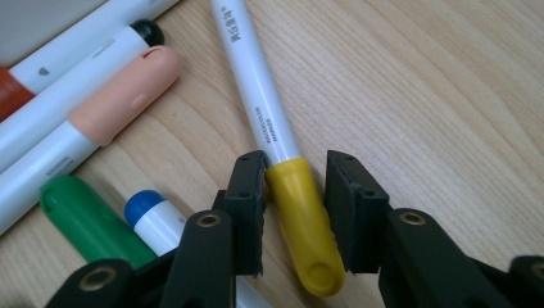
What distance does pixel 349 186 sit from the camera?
0.07m

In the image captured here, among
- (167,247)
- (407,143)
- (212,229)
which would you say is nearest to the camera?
(212,229)

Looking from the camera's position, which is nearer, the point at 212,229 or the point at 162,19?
the point at 212,229

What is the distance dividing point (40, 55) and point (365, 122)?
5.25 inches

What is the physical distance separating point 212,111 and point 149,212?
49mm

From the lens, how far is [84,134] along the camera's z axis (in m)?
0.10

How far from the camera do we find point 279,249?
0.11 meters

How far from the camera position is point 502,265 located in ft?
0.35

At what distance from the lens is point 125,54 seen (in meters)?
0.11

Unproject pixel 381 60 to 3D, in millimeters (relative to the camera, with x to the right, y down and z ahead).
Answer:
(51, -43, 129)

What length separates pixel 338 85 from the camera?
0.411ft

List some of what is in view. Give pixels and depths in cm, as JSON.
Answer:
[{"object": "yellow cap", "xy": [302, 217], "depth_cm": 8.3}]

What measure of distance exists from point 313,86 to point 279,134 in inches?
1.51

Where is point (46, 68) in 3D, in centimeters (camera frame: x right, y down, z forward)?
(-8.7, -3.3, 10.7)

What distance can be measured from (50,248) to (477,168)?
6.85 inches

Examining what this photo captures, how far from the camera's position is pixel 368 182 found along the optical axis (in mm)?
73

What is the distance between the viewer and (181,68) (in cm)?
12.5
